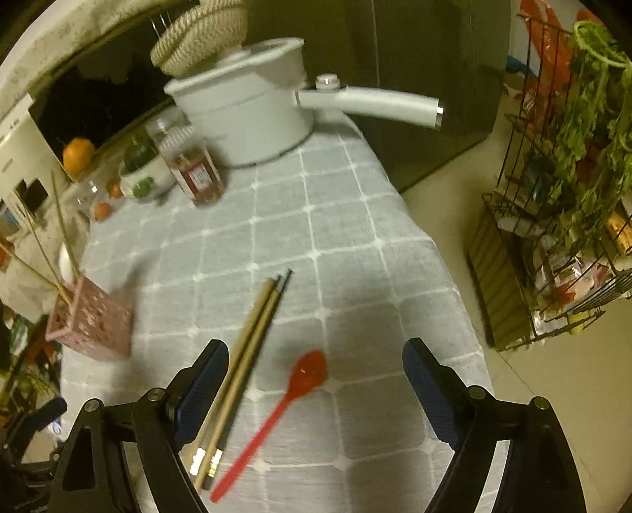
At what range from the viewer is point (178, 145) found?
0.266 metres

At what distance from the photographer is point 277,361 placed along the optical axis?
0.712 feet

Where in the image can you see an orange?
[77, 154]

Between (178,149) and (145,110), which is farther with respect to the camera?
(145,110)

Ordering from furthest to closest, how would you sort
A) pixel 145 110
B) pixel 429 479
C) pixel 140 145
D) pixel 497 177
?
pixel 497 177 > pixel 145 110 > pixel 140 145 > pixel 429 479

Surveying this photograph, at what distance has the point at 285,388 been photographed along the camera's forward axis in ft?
0.659

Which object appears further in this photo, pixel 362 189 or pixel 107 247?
pixel 107 247

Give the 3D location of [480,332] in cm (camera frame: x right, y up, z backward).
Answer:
(38.0, -16.8, -47.6)

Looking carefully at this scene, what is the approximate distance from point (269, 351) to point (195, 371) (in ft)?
0.496

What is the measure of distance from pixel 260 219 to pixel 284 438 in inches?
9.99

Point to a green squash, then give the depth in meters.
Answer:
[138, 154], 0.350 meters

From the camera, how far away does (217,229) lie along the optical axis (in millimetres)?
326

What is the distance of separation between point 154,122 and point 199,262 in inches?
8.94

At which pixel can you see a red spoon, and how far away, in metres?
[285, 405], 0.189 metres

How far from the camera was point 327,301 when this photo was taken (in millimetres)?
244

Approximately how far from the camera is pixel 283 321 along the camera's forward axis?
0.239m

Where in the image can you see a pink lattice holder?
[91, 322]

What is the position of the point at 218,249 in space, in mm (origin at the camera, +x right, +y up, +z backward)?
(-123, 10, -305)

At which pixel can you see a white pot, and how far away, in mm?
[249, 107], 299 mm

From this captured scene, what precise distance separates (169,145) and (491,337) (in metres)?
0.708

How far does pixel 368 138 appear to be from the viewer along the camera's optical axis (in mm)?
510

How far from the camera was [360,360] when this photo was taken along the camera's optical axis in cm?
20.5
